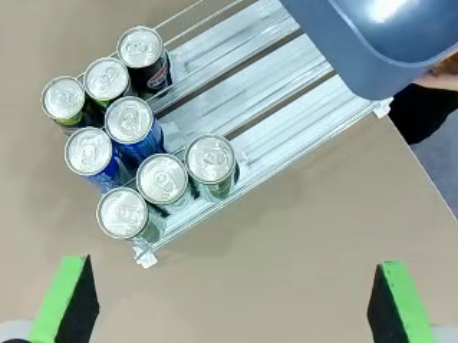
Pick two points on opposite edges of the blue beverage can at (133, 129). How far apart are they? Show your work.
Physical size: about 4.9 cm
Opposite edges: (114, 141), (154, 117)
Size in pixels = sqrt((154 - 114)^2 + (141 - 117)^2) = 47 px
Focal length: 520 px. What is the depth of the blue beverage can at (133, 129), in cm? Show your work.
Distance = focal length * physical size / size in pixels = 520 * 4.9 / 47 = 54.2 cm
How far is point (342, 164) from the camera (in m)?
0.658
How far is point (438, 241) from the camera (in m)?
0.626
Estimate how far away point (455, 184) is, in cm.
154.8
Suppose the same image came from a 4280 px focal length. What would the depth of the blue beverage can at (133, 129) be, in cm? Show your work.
Distance = focal length * physical size / size in pixels = 4280 * 4.9 / 47 = 446.2 cm
